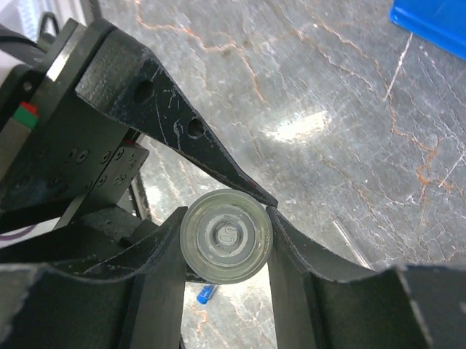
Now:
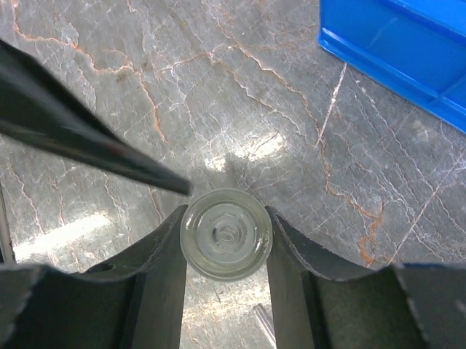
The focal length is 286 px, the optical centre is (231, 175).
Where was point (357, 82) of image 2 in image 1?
[421, 47]
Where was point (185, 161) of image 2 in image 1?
[279, 114]
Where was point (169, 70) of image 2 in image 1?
[265, 45]
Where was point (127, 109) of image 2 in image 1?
[231, 77]
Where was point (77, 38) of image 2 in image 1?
[189, 24]
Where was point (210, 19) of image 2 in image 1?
[298, 4]
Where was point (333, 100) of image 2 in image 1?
[400, 63]
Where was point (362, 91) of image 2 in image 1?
[425, 55]
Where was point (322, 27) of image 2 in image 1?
[394, 6]
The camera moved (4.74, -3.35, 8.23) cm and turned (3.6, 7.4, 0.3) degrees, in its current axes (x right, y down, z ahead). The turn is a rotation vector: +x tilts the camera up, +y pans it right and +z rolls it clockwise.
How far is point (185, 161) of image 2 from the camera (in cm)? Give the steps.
Same point in image 1: (279, 114)
Lens distortion: small
Without the rotation = (279, 114) rotated by (-3.6, -7.4, -0.3) degrees = (241, 133)
Disparity in x = 241 - 185 = 56 px
Pixels from centre = 241 - 231 = 10 px
Depth = (focal length · move right - pixels from centre · move ahead) / disparity = (286 · 4.74 - 10 · 8.23) / 56 = (1355.64 - 82.3) / 56 = 1273.34 / 56 = 22.7 cm
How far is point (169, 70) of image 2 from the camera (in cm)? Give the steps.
Same point in image 1: (265, 45)
Lens distortion: small
Without the rotation = (265, 45) rotated by (-3.6, -7.4, -0.3) degrees = (227, 67)
Disparity in x = 227 - 169 = 58 px
Pixels from centre = 227 - 231 = -4 px
Depth = (focal length · move right - pixels from centre · move ahead) / disparity = (286 · 4.74 - (-4) · 8.23) / 58 = (1355.64 - (-32.92)) / 58 = 1388.56 / 58 = 23.9 cm
